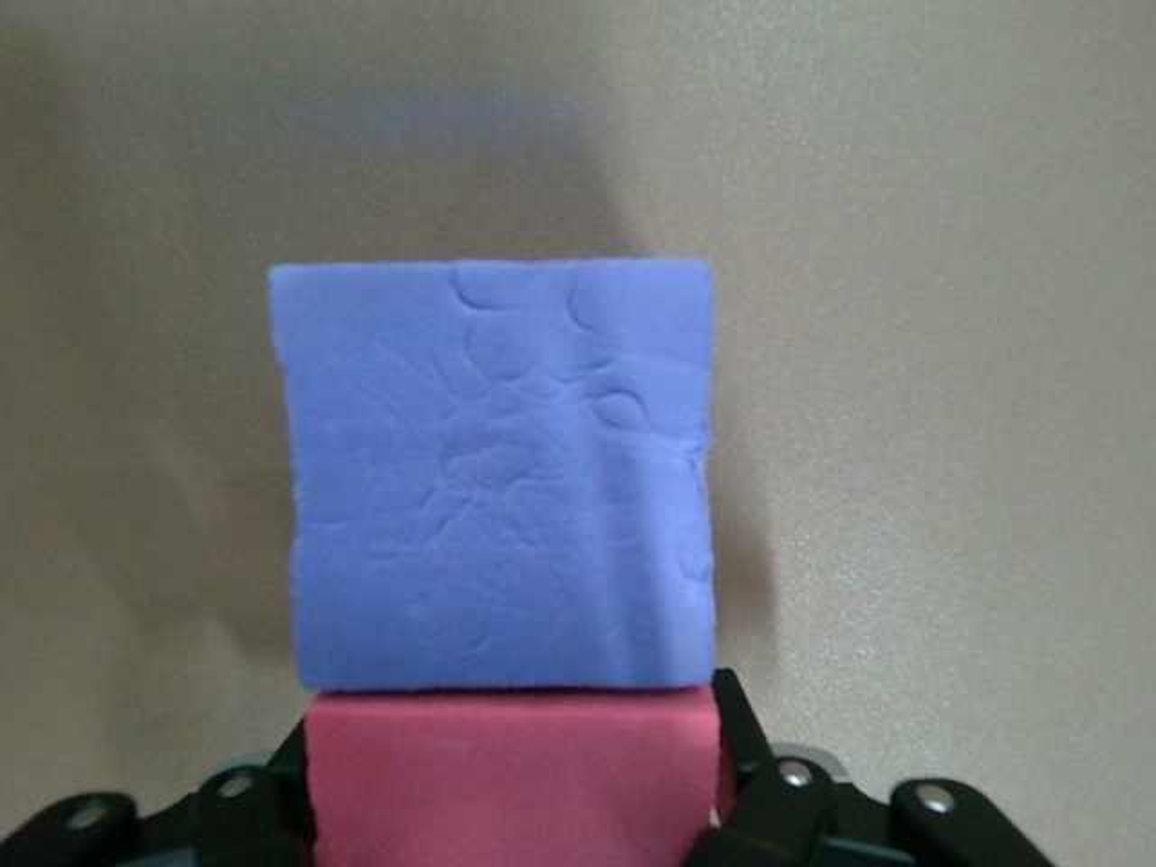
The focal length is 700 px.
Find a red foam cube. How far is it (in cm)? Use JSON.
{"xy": [513, 779], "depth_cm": 9.8}
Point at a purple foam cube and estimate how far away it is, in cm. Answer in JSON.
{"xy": [499, 479], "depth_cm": 9.5}
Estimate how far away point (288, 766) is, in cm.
11.6
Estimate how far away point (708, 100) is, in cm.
14.4
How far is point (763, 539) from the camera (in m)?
0.15
